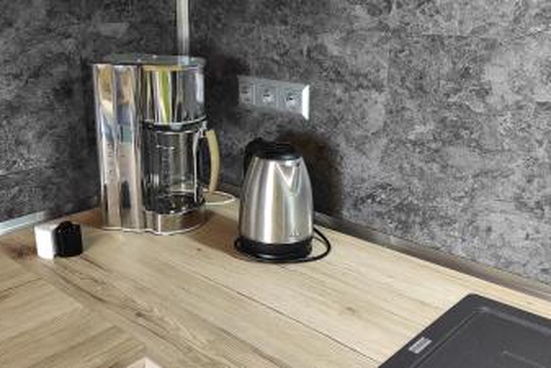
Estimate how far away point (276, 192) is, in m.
1.118
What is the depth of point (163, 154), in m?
1.234
